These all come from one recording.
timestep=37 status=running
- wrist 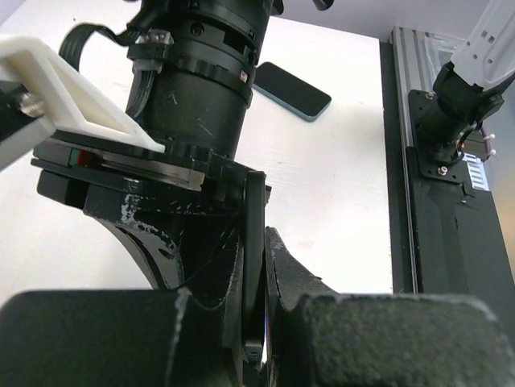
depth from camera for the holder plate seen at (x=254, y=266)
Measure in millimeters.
113

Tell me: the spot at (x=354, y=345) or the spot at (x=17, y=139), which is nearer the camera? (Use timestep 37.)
spot at (x=354, y=345)

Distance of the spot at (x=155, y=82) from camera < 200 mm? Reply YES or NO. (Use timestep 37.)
YES

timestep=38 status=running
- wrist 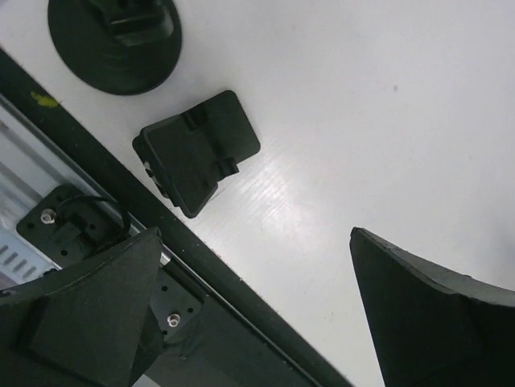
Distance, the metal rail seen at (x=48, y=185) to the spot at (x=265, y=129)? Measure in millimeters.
225

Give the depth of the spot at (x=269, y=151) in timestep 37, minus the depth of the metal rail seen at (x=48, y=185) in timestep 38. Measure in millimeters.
172

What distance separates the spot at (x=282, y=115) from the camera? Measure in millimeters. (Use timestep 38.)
331

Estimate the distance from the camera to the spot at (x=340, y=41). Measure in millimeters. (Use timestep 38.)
322

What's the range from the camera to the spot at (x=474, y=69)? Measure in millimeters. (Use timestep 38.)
352

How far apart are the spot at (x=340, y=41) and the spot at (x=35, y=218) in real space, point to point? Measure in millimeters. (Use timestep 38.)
355

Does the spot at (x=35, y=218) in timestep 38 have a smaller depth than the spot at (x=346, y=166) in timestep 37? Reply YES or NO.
YES

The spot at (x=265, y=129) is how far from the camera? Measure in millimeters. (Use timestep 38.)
332

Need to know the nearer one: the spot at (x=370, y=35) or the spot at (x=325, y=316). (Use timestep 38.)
spot at (x=370, y=35)

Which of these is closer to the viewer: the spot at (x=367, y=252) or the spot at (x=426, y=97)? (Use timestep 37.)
spot at (x=367, y=252)

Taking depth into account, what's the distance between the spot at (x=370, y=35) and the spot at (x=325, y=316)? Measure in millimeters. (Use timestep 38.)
329

